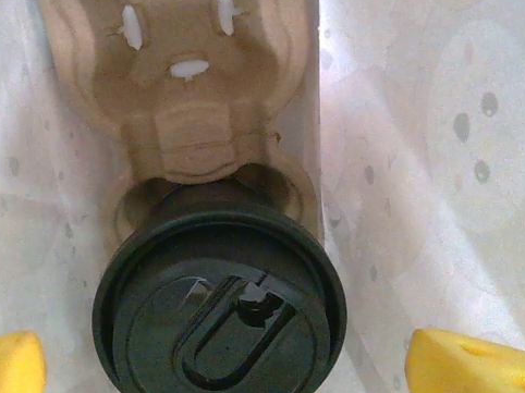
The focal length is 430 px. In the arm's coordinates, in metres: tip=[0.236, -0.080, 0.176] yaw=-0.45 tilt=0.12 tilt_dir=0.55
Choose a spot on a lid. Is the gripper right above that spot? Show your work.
Lid: pixel (142, 293)
Spot straight below the gripper: (217, 277)
Offset right in the picture ≈ -0.022 m
Offset up in the picture ≈ -0.005 m
Picture right, in the arm's axes = (cos(yaw), sin(yaw)) = (cos(-0.45), sin(-0.45)) = (0.900, -0.435)
Picture up, in the arm's axes = (-sin(yaw), cos(yaw)) = (0.435, 0.900)
Move = offset right × picture right + offset up × picture up = -0.022 × (0.900, -0.435) + (-0.005) × (0.435, 0.900) = (-0.022, 0.005) m
Target = tip + move = (0.236, -0.080) + (-0.022, 0.005) = (0.214, -0.075) m
Length of the move = √((-0.022)² + 0.005²) = 0.023 m
Lined up (within 0.02 m)? 0.023 ≥ 0.02, so no
